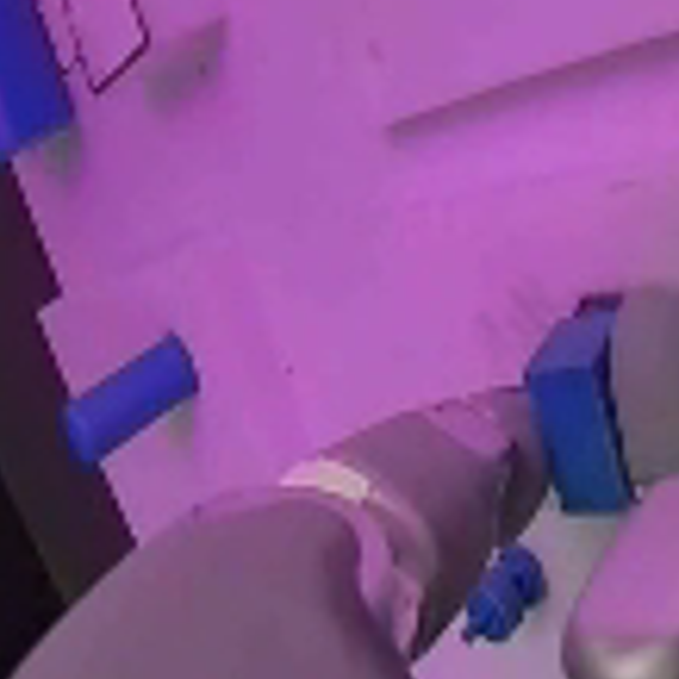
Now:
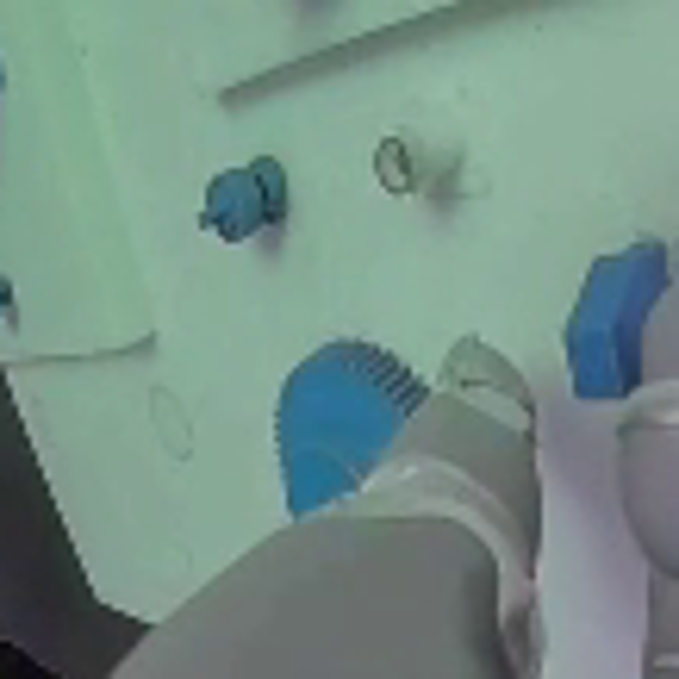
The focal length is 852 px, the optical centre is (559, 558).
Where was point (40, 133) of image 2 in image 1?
[246, 448]
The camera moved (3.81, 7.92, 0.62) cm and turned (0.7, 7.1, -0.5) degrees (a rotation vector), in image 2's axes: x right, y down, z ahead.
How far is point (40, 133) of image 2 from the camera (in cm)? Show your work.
Match in image 1: (246, 448)
Lens distortion: too large to triangulate
Depth ≈ 21.7 cm
